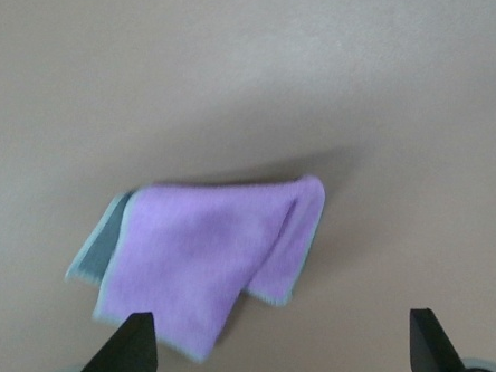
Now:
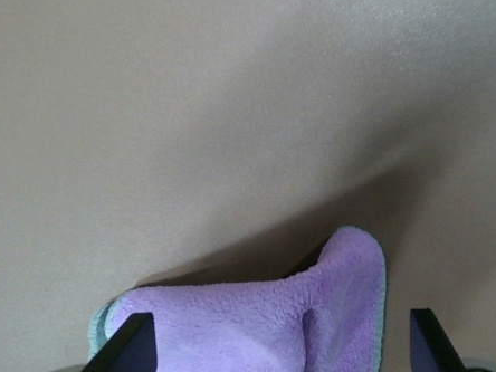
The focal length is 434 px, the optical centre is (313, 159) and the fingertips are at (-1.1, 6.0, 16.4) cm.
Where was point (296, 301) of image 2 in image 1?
[288, 195]
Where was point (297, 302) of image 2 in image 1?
[289, 196]
